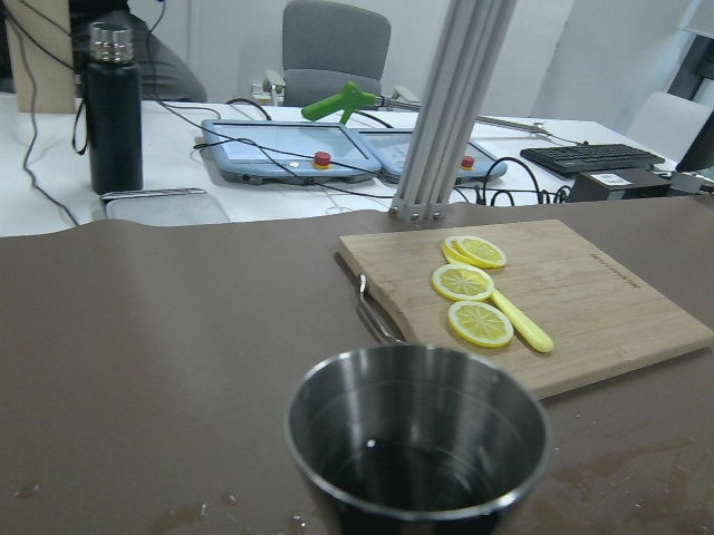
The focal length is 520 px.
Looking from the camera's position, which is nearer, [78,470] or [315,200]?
[78,470]

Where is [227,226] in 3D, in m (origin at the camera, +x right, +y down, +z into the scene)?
(-0.137, -0.046, 0.546)

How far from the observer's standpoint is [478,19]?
0.514 metres

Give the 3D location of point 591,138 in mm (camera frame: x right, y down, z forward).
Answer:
(701, -395, 1553)

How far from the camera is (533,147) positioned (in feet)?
4.450

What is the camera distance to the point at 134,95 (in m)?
0.693

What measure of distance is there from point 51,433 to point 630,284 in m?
0.565

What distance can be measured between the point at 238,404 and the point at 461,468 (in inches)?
7.33

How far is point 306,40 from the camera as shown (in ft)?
6.538

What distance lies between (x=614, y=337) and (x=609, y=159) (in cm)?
96.2

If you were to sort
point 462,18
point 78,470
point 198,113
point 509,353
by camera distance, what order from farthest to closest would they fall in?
point 198,113, point 462,18, point 509,353, point 78,470

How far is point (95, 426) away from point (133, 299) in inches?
5.02

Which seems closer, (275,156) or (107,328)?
(107,328)

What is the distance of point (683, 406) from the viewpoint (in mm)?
451

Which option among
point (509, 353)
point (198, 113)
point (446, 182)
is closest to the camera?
point (509, 353)

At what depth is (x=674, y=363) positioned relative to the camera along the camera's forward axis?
0.500 meters

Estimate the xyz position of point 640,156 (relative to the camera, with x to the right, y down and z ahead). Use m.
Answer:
(0.755, -0.304, 1.380)

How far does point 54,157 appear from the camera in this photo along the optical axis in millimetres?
813

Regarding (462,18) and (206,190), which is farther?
(206,190)

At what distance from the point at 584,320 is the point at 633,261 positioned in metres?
0.227

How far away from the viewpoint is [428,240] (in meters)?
0.573

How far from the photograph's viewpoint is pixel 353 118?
1203mm

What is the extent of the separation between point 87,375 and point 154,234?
0.185 metres
